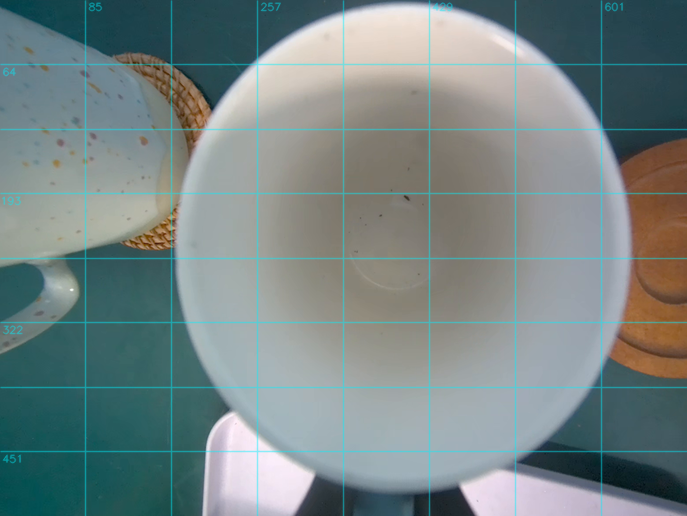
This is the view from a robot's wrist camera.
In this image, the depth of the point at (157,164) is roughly 14.9 cm.
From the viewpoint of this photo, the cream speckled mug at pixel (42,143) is 10.4 cm away.
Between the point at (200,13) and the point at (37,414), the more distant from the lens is the point at (37,414).
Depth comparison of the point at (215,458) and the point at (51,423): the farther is the point at (51,423).
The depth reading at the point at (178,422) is 22.7 cm.
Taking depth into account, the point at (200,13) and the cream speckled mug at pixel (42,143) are 11.5 cm apart.
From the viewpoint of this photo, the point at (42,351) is 24.3 cm away.
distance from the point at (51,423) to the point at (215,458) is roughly 13.7 cm
